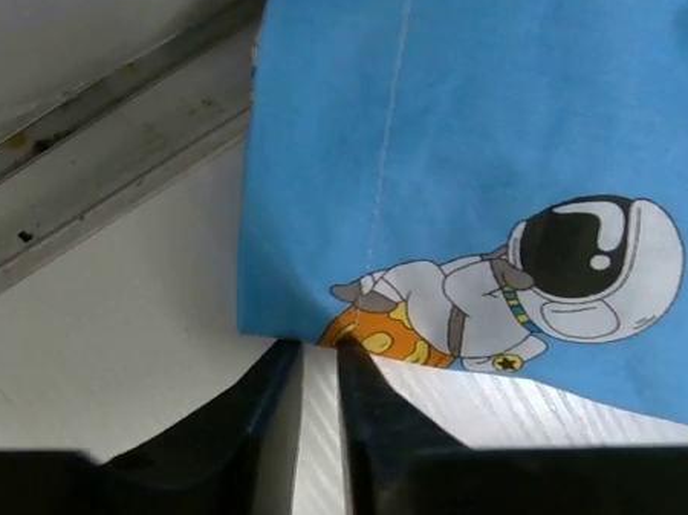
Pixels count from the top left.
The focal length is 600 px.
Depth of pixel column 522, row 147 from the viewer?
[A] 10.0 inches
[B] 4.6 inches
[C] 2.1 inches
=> [B]
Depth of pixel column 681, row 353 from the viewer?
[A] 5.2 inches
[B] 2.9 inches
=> [A]
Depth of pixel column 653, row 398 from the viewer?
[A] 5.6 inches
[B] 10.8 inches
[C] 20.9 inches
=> [A]
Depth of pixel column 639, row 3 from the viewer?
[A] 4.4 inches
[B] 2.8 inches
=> [A]
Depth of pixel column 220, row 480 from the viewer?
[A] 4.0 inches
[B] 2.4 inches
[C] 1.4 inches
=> [B]
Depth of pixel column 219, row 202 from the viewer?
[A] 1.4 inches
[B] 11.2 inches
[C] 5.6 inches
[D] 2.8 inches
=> [C]
